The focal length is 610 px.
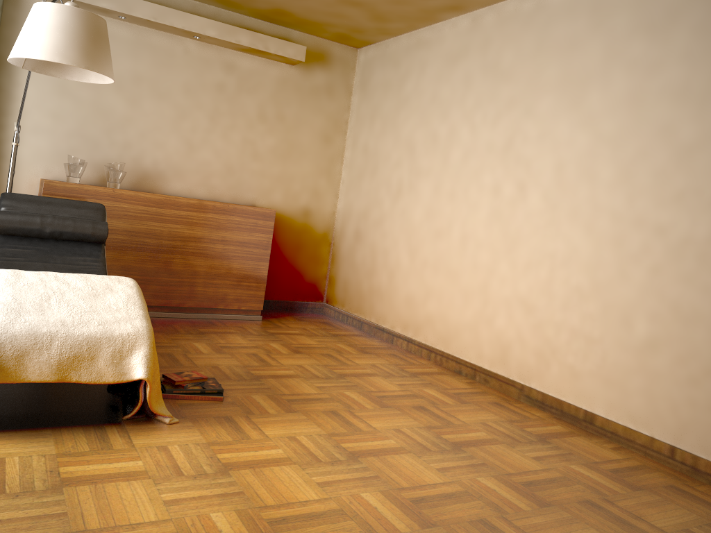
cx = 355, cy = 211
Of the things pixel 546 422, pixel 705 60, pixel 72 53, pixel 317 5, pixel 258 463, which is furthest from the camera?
pixel 317 5

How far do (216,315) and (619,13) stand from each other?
342cm

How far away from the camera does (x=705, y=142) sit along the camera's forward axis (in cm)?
279

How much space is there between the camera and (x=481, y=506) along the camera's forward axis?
2.10 metres

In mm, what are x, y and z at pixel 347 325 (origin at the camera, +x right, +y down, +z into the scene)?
(-68, 970, 5222)

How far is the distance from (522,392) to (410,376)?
66cm

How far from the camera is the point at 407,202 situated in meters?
4.74

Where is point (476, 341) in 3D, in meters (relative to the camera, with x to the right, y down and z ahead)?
(0.77, 0.83, 3.90)

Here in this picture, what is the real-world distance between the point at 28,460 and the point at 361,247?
3.47 m

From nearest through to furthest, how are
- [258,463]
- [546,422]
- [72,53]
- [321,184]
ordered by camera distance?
[258,463] < [72,53] < [546,422] < [321,184]

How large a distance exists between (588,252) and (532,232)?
0.41 m

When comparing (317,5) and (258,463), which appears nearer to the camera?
(258,463)

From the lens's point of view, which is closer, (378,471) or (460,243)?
(378,471)

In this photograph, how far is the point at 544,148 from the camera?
3.61 m

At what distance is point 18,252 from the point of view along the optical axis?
331 cm

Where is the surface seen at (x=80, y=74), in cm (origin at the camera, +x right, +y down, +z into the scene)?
(-136, -68, 304)

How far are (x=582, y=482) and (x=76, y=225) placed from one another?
2875 mm

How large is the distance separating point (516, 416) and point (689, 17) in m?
2.16

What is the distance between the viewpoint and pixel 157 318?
14.6ft

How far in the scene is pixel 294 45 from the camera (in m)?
5.13

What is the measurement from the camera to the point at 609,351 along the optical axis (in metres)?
3.08

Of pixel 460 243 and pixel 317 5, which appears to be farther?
pixel 317 5

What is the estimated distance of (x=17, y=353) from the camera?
217cm
